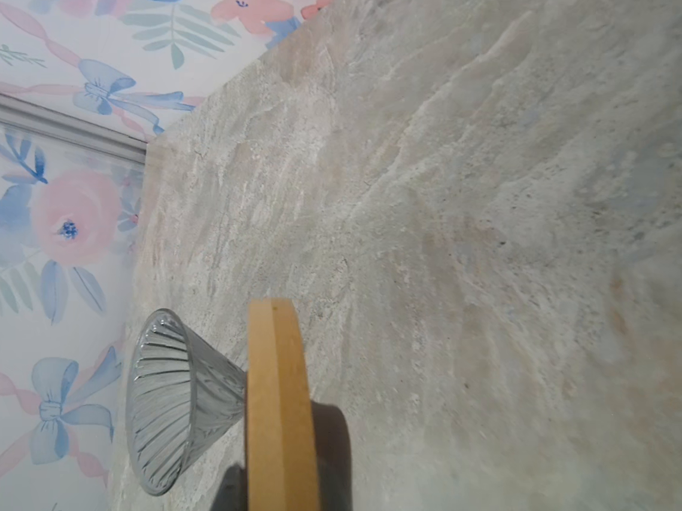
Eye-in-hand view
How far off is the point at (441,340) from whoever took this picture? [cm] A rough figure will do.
21

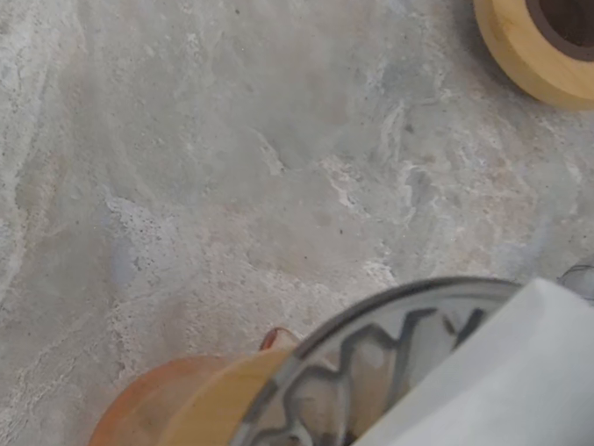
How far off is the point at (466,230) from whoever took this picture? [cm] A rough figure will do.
33

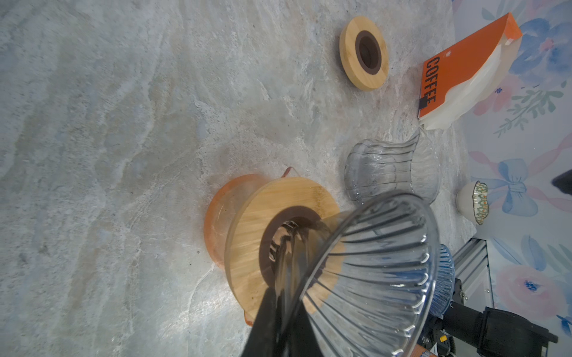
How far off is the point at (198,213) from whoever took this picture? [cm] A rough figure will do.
21

